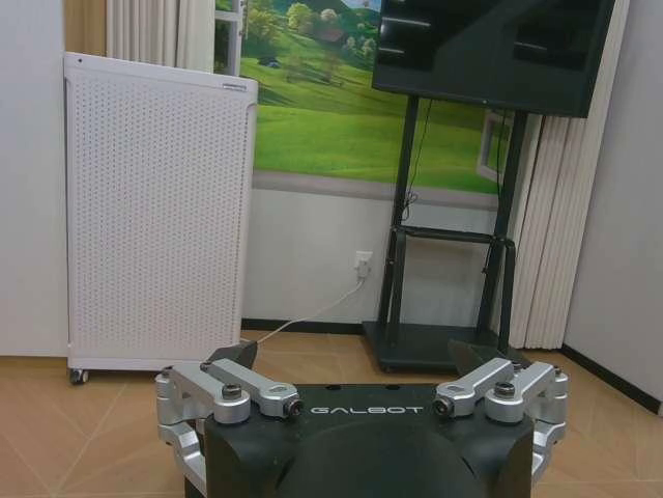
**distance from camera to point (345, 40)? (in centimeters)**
176.0 cm

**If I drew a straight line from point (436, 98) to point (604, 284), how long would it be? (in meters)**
1.164 m

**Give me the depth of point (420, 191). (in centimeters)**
195.6 cm

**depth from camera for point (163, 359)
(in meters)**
1.380 m

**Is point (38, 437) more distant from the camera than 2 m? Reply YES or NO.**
NO

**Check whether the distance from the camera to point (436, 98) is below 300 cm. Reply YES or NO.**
YES

